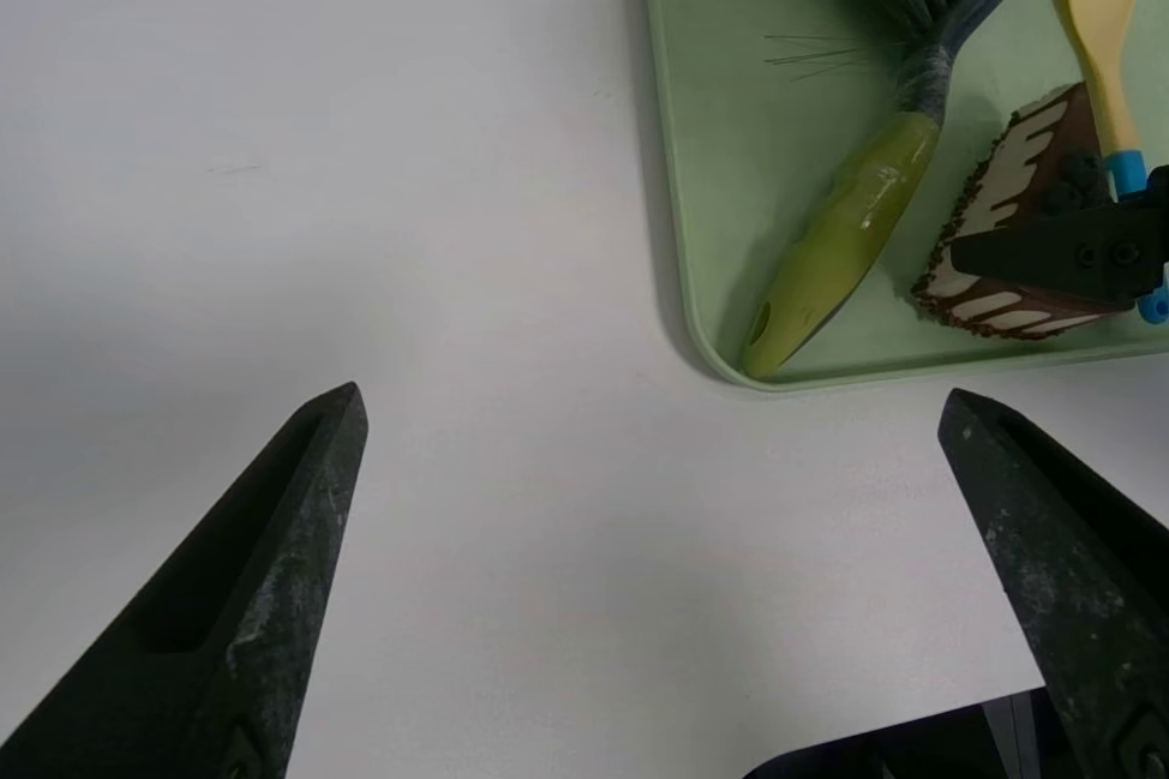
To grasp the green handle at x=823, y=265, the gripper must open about 26 millimeters.
